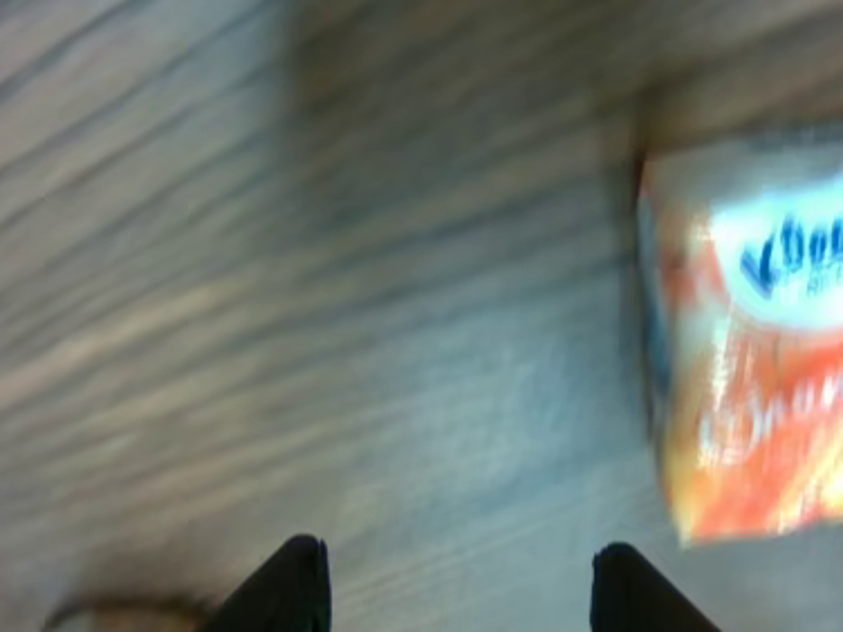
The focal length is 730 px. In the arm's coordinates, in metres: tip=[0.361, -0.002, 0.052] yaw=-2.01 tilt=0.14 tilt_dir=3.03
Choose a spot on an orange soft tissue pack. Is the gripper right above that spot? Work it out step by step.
Orange soft tissue pack: pixel (826, 231)
Spot straight below the gripper: (456, 328)
Offset right in the picture ≈ 0.054 m
Offset up in the picture ≈ 0.032 m
Picture right, in the arm's axes = (cos(yaw), sin(yaw)) = (cos(-2.01), sin(-2.01)) = (-0.425, -0.905)
Picture up, in the arm's axes = (-sin(yaw), cos(yaw)) = (0.905, -0.425)
Move = offset right × picture right + offset up × picture up = 0.054 × (-0.425, -0.905) + 0.032 × (0.905, -0.425) = (0.006, -0.062) m
Goal = tip + move = (0.361, -0.002) + (0.006, -0.062) = (0.367, -0.064) m
Distance to move = √(0.006² + (-0.062)²) = 0.062 m
Lined up (within 0.02 m)? 0.062 ≥ 0.02, so no
